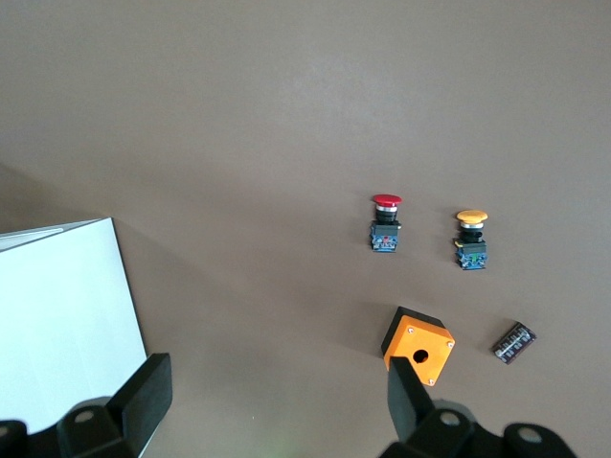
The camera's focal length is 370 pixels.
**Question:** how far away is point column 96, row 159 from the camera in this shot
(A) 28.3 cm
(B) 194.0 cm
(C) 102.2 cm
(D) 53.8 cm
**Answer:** D

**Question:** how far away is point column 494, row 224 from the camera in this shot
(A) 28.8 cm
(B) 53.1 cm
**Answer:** B

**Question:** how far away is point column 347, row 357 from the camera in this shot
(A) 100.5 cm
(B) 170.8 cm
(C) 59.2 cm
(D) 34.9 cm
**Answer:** C

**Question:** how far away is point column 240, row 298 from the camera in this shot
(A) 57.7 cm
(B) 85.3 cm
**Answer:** A

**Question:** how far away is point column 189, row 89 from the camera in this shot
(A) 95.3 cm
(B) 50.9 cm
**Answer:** B

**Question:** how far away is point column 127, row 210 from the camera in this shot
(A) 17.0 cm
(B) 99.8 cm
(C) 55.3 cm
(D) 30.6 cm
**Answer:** C

